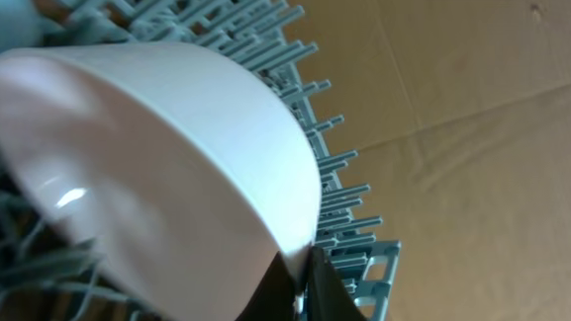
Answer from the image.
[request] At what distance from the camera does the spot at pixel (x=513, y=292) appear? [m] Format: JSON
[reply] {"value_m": 0.564}
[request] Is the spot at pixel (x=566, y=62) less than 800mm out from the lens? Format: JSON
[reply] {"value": true}
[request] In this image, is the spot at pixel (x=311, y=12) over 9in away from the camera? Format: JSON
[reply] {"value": true}
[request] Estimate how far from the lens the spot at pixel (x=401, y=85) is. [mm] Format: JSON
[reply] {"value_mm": 527}
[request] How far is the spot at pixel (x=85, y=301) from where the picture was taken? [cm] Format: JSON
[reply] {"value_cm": 19.9}
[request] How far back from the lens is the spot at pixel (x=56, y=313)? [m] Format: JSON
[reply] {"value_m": 0.187}
